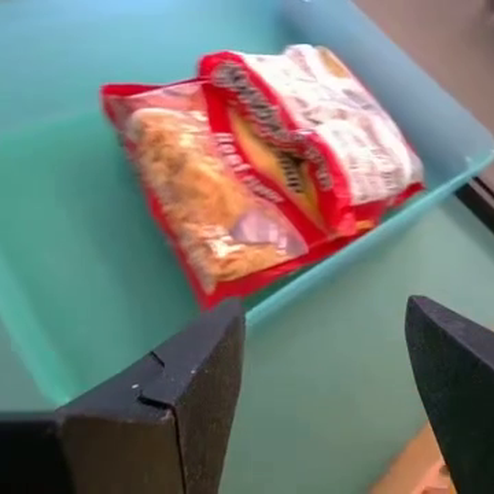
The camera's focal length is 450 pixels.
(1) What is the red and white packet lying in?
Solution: A teal tray
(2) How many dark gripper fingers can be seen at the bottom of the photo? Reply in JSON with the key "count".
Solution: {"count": 2}
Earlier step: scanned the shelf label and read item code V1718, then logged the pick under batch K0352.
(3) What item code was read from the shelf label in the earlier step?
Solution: The item code read from the shelf label was V1718.
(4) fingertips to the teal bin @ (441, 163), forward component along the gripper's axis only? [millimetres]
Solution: ~196 millimetres.
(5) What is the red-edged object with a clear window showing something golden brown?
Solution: A packet of food
